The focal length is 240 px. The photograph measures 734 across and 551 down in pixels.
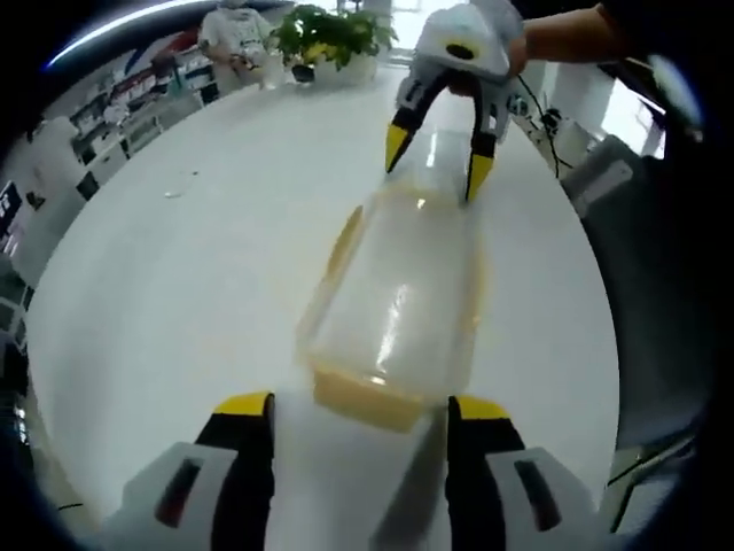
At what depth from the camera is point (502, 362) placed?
14.5 cm

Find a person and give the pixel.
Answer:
[235,29]

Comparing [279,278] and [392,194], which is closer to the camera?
[279,278]

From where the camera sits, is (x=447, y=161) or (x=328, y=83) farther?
(x=328, y=83)

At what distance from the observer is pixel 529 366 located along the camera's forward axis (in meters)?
0.142

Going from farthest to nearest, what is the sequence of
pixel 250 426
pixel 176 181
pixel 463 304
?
1. pixel 176 181
2. pixel 463 304
3. pixel 250 426

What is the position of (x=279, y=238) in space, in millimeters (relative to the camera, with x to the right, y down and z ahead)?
(-75, -41, 203)

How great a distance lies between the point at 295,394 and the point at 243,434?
73 mm

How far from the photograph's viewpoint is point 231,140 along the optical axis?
34.8 centimetres

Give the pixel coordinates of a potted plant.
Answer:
[327, 29]

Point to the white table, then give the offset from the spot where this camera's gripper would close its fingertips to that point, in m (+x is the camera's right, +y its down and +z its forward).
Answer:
(172,264), offset (-0.192, -0.071, 0.065)

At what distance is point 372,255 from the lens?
0.630 feet

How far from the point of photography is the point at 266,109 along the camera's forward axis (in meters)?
0.451

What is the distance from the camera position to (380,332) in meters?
0.158

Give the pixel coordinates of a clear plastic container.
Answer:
(396,304)

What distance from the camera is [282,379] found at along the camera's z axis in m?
0.140

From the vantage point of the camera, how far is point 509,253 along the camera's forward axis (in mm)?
199

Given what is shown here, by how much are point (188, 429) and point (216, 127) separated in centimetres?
62.0

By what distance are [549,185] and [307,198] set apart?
37.8 cm

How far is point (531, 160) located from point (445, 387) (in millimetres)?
451

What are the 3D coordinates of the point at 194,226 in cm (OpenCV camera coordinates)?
(-19.0, -6.5, 21.8)
